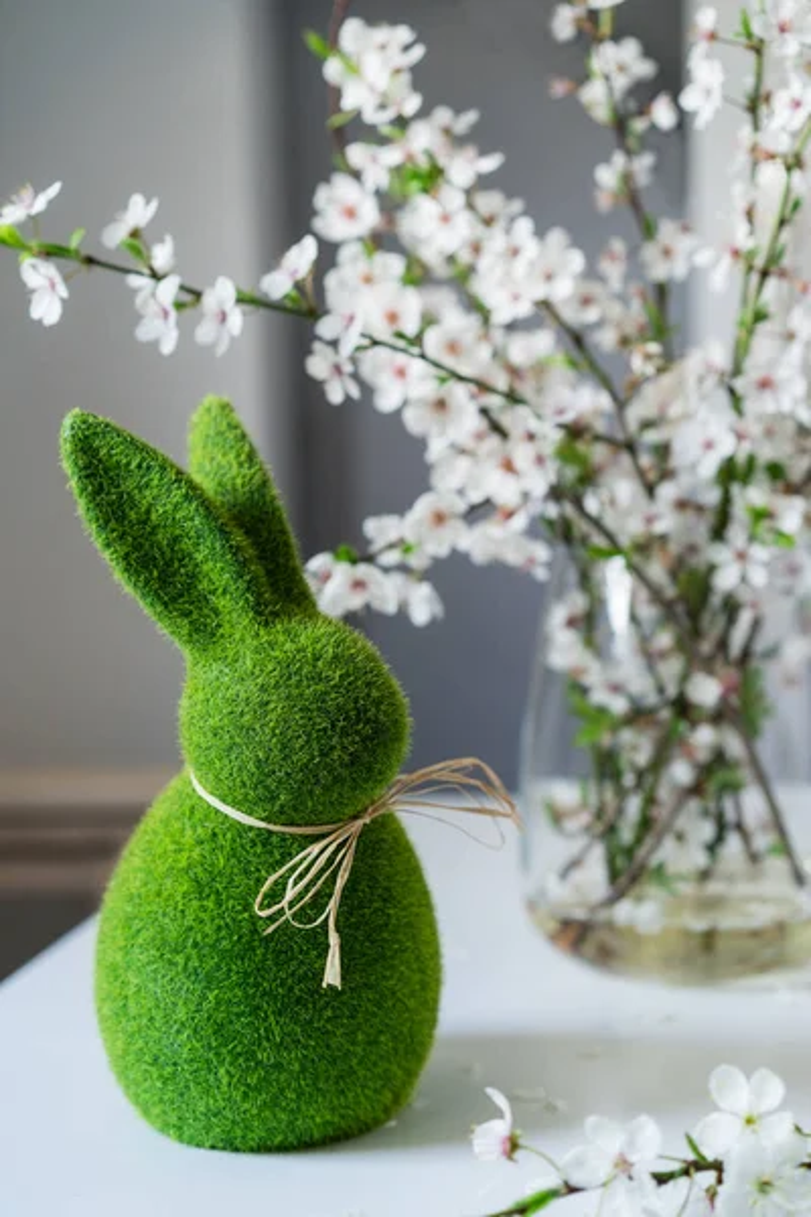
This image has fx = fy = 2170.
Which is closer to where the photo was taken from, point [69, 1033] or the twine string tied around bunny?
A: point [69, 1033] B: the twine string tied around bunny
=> B
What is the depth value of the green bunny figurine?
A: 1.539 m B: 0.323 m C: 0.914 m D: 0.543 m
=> D
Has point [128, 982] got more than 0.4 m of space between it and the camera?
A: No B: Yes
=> B
